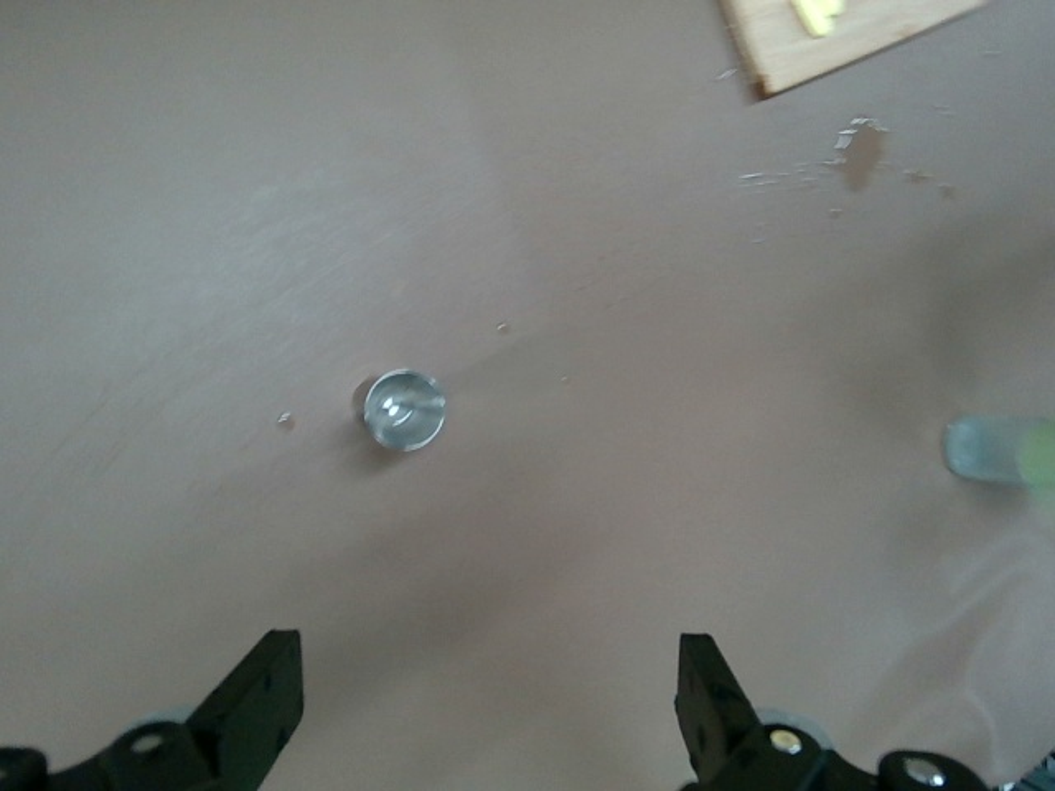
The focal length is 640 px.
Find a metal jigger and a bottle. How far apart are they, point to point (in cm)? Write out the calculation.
Metal jigger: at (404, 409), depth: about 38.8 cm
Bottle: at (996, 449), depth: about 67.4 cm
Difference across the image: about 57.3 cm
Depth difference = 67.4 - 38.8 = 28.6 cm
Total distance = sqrt(difference across the image^2 + depth difference^2) = sqrt(57.3^2 + 28.6^2) = 64.0 cm
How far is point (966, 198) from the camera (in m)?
0.720
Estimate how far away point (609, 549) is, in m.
0.571
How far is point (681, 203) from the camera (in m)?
0.584
